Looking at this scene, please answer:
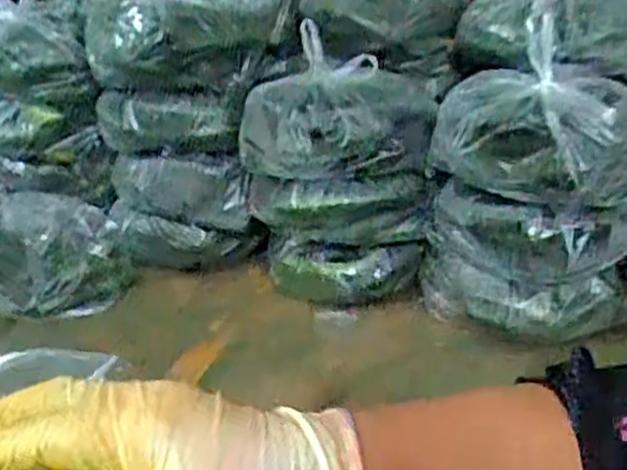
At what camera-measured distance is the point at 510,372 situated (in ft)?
4.656

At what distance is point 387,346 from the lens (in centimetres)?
152.2

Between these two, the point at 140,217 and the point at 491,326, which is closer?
the point at 491,326

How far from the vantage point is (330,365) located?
1572 mm

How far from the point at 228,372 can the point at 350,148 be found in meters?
0.575

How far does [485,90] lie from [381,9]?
0.298 meters

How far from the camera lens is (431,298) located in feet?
4.756

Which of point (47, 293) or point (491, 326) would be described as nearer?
point (491, 326)

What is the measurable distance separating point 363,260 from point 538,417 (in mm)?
1104

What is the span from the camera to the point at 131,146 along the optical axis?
5.192 ft

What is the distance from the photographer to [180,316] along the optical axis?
161.2cm

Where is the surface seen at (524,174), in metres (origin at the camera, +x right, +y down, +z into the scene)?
(0.351, -0.101, 1.273)

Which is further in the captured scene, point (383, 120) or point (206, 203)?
point (206, 203)

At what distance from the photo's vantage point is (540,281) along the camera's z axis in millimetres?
1297

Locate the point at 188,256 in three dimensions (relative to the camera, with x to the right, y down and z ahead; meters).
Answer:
(-0.268, 0.047, 1.614)

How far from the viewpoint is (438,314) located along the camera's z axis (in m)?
1.442

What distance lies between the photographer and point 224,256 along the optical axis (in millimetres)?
1597

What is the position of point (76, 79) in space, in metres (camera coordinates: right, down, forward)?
(-0.501, -0.328, 1.590)

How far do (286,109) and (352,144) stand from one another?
0.133m

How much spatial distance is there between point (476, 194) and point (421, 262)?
0.598ft

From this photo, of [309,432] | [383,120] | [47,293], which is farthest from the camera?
[47,293]

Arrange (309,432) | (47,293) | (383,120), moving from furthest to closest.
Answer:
(47,293), (383,120), (309,432)

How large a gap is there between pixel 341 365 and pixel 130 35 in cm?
77.8
